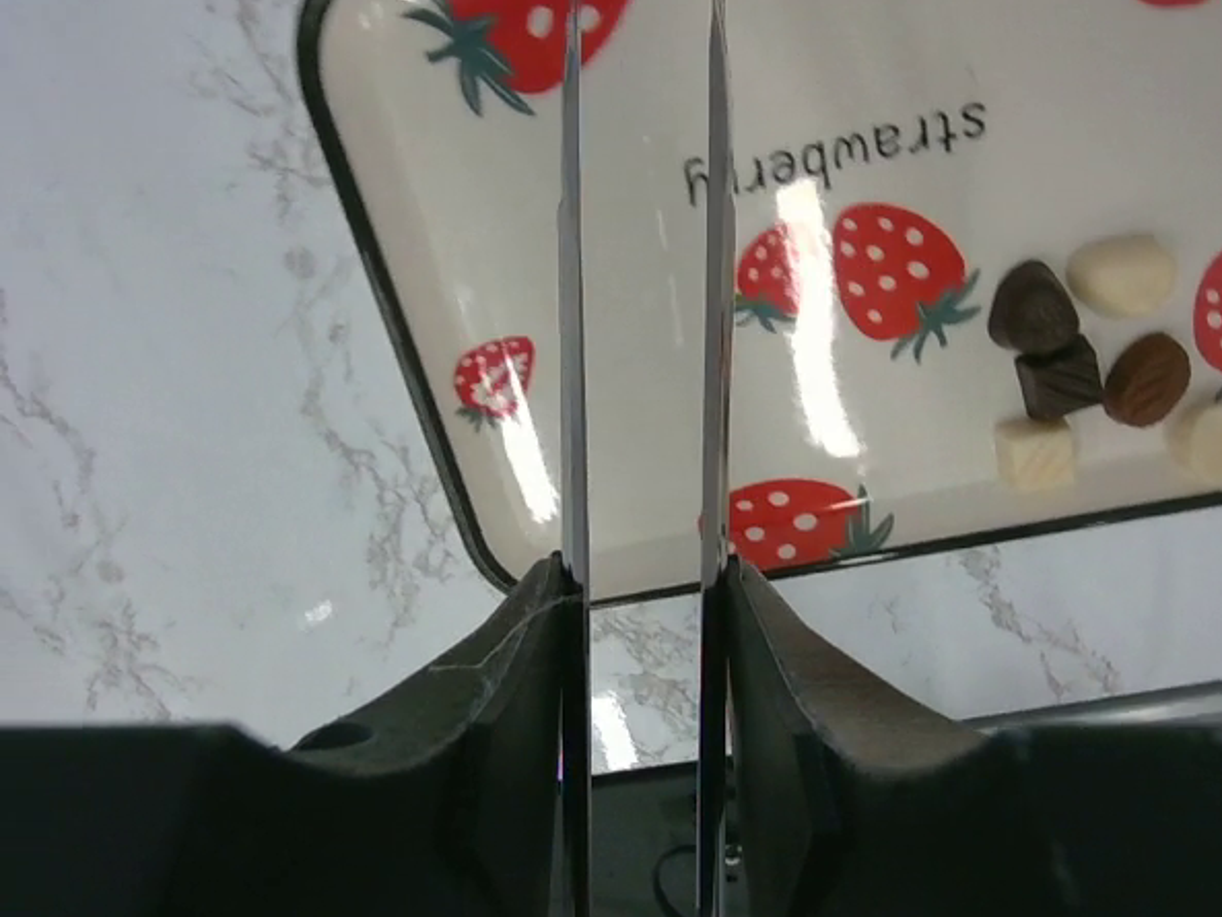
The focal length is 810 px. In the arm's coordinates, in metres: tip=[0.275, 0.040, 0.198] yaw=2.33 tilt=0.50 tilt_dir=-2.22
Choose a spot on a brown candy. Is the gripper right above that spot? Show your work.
Brown candy: at (1146, 384)
Going straight down, the gripper lands at: (689, 348)
Error right in the image ~ 0.172 m
Error up in the image ~ -0.008 m
Image right, in the arm's axes = (cos(yaw), sin(yaw)) = (cos(2.33), sin(2.33)) = (-0.688, 0.725)
Image up, in the arm's axes = (-sin(yaw), cos(yaw)) = (-0.725, -0.688)
Move = error right * image right + error up * image up = 0.172 * (-0.688, 0.725) + (-0.008) * (-0.725, -0.688) = (-0.113, 0.130) m
Goal = tip + move = (0.275, 0.040) + (-0.113, 0.130) = (0.162, 0.170) m
Length of the move = sqrt((-0.113)**2 + 0.130**2) = 0.172 m
Lined up (within 0.02 m)? 0.172 >= 0.02, so no
